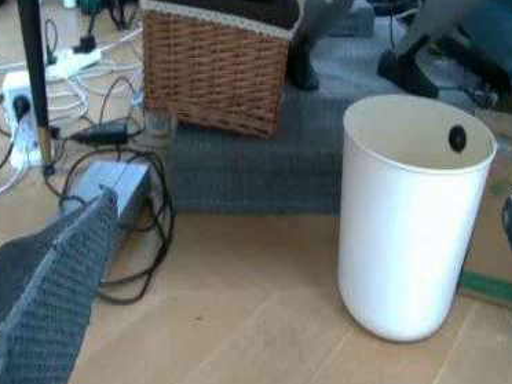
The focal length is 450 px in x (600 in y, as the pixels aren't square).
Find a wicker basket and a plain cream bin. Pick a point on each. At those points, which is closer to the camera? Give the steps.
Wicker basket: pixel (215, 65), depth ≈ 93.1 cm
Plain cream bin: pixel (410, 189), depth ≈ 60.4 cm
Comparison: 60.4 < 93.1
Answer: plain cream bin
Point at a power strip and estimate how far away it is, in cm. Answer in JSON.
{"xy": [15, 84], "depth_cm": 105.7}
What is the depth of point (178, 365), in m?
0.693
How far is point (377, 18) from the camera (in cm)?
185.5
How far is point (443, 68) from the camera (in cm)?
147.7
